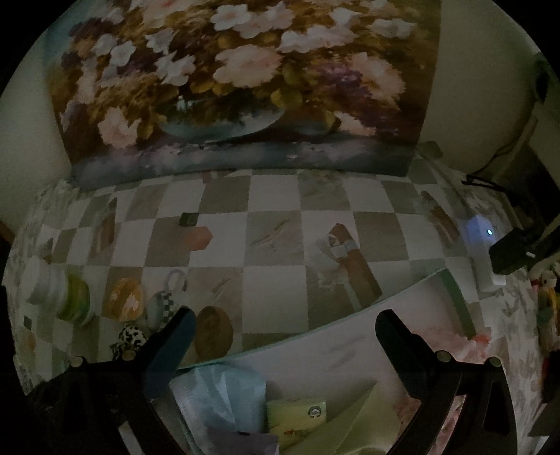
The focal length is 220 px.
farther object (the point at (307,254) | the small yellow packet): The point at (307,254)
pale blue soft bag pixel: (217,391)
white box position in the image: (350,343)
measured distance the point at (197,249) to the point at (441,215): 33.6 cm
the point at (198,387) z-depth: 12.8 cm
